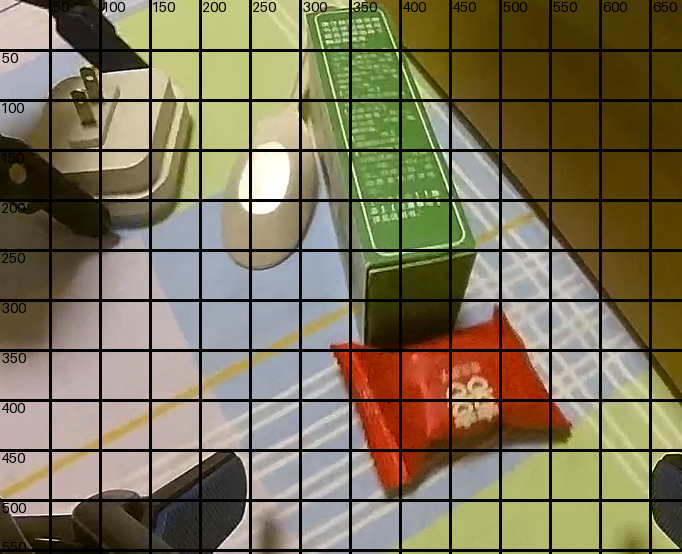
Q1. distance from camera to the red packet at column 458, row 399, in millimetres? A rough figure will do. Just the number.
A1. 173

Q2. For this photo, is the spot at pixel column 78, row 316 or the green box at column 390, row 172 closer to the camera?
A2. green box at column 390, row 172

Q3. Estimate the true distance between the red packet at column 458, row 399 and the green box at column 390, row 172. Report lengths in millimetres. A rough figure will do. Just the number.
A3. 67

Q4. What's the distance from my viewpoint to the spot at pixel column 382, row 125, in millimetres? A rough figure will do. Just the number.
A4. 184

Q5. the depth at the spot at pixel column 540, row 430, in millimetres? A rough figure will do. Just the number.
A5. 190

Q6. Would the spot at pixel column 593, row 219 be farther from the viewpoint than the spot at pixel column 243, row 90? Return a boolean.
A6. False

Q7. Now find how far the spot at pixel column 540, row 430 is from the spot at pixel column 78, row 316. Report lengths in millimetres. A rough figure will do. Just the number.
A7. 166

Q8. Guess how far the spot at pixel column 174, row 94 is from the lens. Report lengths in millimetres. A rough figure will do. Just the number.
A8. 244

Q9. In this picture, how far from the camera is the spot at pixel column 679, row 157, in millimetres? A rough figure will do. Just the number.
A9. 145

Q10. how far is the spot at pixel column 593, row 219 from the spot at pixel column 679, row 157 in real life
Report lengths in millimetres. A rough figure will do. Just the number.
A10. 53

